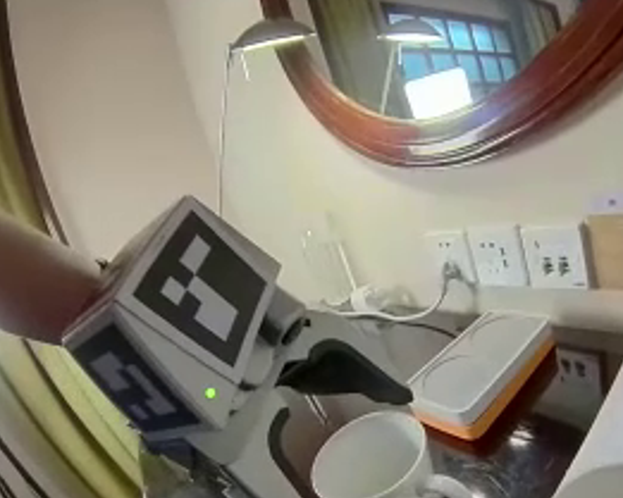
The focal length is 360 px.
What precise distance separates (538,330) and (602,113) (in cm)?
25.1

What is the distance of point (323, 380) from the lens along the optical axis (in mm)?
252

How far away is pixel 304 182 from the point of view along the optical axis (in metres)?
0.910

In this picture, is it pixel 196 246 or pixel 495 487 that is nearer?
pixel 196 246

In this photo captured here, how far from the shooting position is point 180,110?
1410mm

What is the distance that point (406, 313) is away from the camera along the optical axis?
2.159ft

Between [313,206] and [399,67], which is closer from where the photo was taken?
[399,67]

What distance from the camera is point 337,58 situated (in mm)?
622

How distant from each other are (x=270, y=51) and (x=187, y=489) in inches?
33.73

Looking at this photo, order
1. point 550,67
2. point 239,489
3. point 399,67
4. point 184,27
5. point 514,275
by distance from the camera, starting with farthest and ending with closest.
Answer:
1. point 184,27
2. point 399,67
3. point 514,275
4. point 550,67
5. point 239,489

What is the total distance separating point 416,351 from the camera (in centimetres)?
51.0

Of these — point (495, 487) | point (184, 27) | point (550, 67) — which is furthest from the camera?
point (184, 27)

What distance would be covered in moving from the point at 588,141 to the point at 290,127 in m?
0.681

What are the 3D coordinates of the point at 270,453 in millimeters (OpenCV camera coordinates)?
(-26, 101, 171)

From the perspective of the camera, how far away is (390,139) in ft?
1.802

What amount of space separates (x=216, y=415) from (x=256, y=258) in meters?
0.081

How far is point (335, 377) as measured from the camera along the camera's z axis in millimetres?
250

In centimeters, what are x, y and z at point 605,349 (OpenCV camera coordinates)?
(32.4, 10.8, 30.2)

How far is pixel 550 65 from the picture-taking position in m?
0.296

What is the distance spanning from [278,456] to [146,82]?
1.522 m

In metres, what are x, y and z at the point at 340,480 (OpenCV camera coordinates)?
(0.011, 0.166, 0.233)

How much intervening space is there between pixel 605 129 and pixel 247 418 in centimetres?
40.2

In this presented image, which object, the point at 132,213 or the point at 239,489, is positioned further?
the point at 132,213
